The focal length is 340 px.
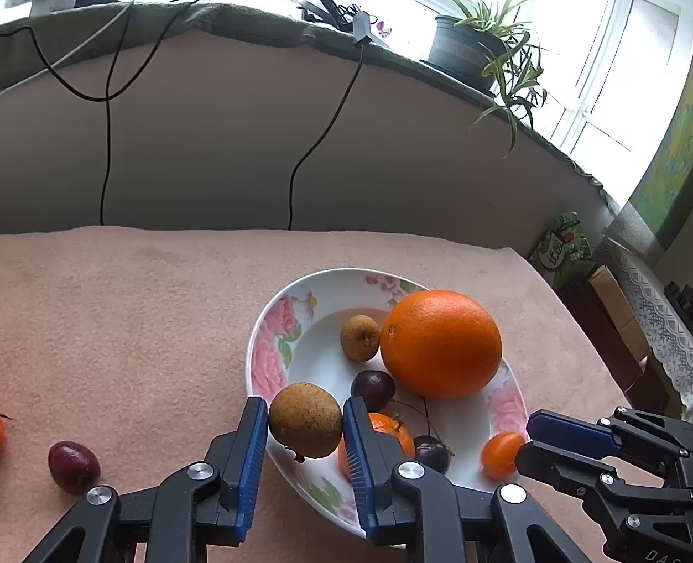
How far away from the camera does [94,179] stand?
0.965 feet

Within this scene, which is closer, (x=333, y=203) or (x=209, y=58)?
(x=209, y=58)

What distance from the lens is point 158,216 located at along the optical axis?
1.196 feet

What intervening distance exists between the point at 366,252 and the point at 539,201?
0.579 metres

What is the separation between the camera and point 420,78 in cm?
39.3

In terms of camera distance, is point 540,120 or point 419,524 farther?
point 540,120

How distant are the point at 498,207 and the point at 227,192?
20.23 inches

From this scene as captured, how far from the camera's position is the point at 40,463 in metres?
0.091

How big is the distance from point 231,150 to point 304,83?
115 millimetres

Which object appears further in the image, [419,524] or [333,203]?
[333,203]

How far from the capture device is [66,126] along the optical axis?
24.1 cm

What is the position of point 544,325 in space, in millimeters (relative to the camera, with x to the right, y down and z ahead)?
(236, 45, 351)

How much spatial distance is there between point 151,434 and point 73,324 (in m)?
0.088

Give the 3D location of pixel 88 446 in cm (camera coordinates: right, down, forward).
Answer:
(-12.0, 7.5, 11.1)

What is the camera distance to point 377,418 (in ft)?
0.483

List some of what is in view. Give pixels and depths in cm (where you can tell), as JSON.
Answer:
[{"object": "floral plate", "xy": [268, 339], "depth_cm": 16.7}, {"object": "bag", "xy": [567, 245], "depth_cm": 70.1}, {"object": "small brown fruit", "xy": [359, 338], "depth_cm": 19.9}, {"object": "dark cherry", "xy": [73, 467], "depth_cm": 9.0}, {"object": "potted plant", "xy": [478, 46]}, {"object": "brown longan-like fruit", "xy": [305, 420], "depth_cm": 10.8}]

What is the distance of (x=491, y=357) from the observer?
17.9 cm

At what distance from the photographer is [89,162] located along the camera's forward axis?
0.920 feet
